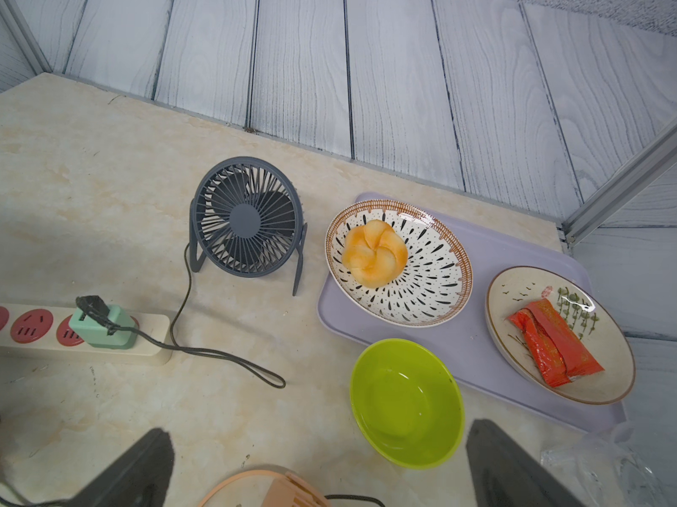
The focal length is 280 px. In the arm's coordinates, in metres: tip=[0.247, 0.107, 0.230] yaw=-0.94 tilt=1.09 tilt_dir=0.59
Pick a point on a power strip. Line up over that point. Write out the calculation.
Power strip: pixel (150, 346)
Where the gripper would land: (288, 470)
Gap right in the image: about -0.151 m
Gap up in the image: about 0.099 m
Image right, in the arm's axes = (cos(yaw), sin(yaw)) = (cos(-0.94), sin(-0.94)) = (0.590, -0.808)
Image up, in the arm's axes = (-sin(yaw), cos(yaw)) = (0.808, 0.590)
Move = gap right * image right + gap up * image up = -0.151 * (0.590, -0.808) + 0.099 * (0.808, 0.590) = (-0.009, 0.180) m
Goal = tip + move = (0.247, 0.107) + (-0.009, 0.180) = (0.238, 0.287) m
Distance to move = sqrt((-0.009)^2 + 0.180^2) = 0.180 m
Lined up to begin with (within 0.02 m)? 0.180 >= 0.02, so no
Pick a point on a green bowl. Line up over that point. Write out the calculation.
Green bowl: pixel (405, 399)
Where the gripper would land: (288, 470)
Gap right in the image: about 0.123 m
Gap up in the image: about 0.060 m
Image right, in the arm's axes = (cos(yaw), sin(yaw)) = (cos(-0.94), sin(-0.94)) = (0.590, -0.808)
Image up, in the arm's axes = (-sin(yaw), cos(yaw)) = (0.808, 0.590)
Move = gap right * image right + gap up * image up = 0.123 * (0.590, -0.808) + 0.060 * (0.808, 0.590) = (0.121, -0.064) m
Goal = tip + move = (0.247, 0.107) + (0.121, -0.064) = (0.368, 0.043) m
Distance to move = sqrt(0.121^2 + (-0.064)^2) = 0.137 m
Lined up to begin with (within 0.02 m)? 0.137 >= 0.02, so no
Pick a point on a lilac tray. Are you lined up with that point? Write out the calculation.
Lilac tray: pixel (475, 351)
Where the gripper would land: (288, 470)
Gap right in the image: about 0.228 m
Gap up in the image: about 0.119 m
Image right, in the arm's axes = (cos(yaw), sin(yaw)) = (cos(-0.94), sin(-0.94)) = (0.590, -0.808)
Image up, in the arm's axes = (-sin(yaw), cos(yaw)) = (0.808, 0.590)
Move = gap right * image right + gap up * image up = 0.228 * (0.590, -0.808) + 0.119 * (0.808, 0.590) = (0.231, -0.114) m
Goal = tip + move = (0.247, 0.107) + (0.231, -0.114) = (0.478, -0.007) m
Distance to move = sqrt(0.231^2 + (-0.114)^2) = 0.258 m
Lined up (within 0.02 m)? 0.258 >= 0.02, so no
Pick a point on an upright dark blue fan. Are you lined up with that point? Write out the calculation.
Upright dark blue fan: pixel (247, 217)
Where the gripper would land: (288, 470)
Gap right in the image: about -0.058 m
Gap up in the image: about 0.217 m
Image right, in the arm's axes = (cos(yaw), sin(yaw)) = (cos(-0.94), sin(-0.94)) = (0.590, -0.808)
Image up, in the arm's axes = (-sin(yaw), cos(yaw)) = (0.808, 0.590)
Move = gap right * image right + gap up * image up = -0.058 * (0.590, -0.808) + 0.217 * (0.808, 0.590) = (0.141, 0.175) m
Goal = tip + move = (0.247, 0.107) + (0.141, 0.175) = (0.388, 0.282) m
Distance to move = sqrt(0.141^2 + 0.175^2) = 0.225 m
Lined up (within 0.02 m)? 0.225 >= 0.02, so no
